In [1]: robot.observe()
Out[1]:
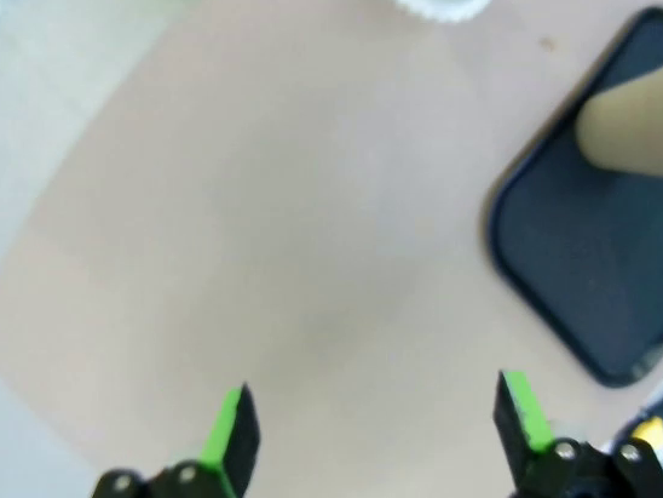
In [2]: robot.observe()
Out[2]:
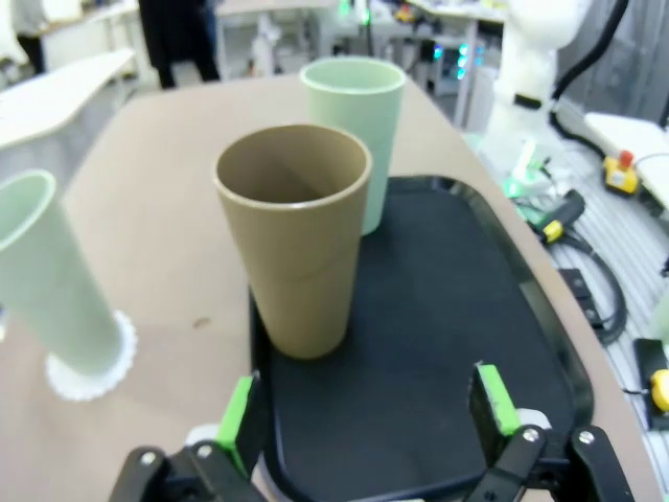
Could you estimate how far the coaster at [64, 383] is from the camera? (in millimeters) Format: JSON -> {"answer_mm": 263}
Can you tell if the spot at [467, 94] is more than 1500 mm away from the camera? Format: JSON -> {"answer": true}
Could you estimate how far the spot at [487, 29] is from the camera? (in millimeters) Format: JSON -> {"answer_mm": 2113}
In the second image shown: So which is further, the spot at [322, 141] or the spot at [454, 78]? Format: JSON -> {"answer": "spot at [454, 78]"}
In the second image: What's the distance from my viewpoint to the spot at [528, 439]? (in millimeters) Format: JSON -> {"answer_mm": 84}
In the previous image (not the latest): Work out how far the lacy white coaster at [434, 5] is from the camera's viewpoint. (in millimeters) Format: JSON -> {"answer_mm": 318}
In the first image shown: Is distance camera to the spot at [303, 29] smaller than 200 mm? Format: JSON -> {"answer": false}
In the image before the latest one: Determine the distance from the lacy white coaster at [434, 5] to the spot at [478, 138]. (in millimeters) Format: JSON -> {"answer_mm": 117}
